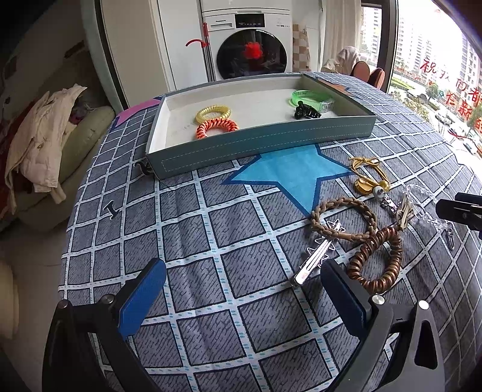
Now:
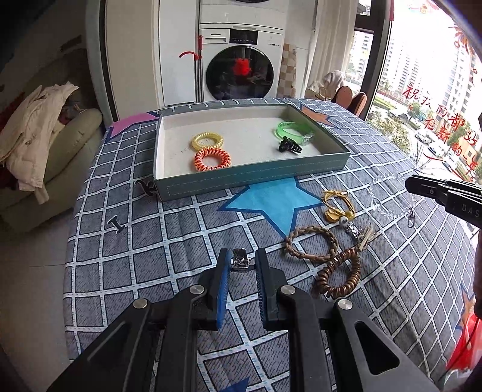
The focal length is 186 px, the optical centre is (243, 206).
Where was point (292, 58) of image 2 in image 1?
[304, 39]
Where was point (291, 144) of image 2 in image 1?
[309, 110]
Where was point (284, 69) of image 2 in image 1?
[296, 50]
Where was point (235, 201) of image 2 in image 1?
[243, 173]
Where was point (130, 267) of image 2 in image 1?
[120, 256]
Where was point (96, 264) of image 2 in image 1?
[88, 254]
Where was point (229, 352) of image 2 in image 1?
[226, 365]
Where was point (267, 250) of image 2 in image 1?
[283, 230]
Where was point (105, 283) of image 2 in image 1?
[95, 274]
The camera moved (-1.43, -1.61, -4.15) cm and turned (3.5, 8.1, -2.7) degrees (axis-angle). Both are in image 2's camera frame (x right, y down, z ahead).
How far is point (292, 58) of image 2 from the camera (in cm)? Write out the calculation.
In image 1: (304, 39)
Lens distortion: too large to triangulate
Depth by eye ≈ 108.6 cm
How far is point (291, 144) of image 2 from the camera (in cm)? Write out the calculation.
In image 1: (309, 110)
Lens distortion: too large to triangulate
Depth by eye ≈ 28.3 cm
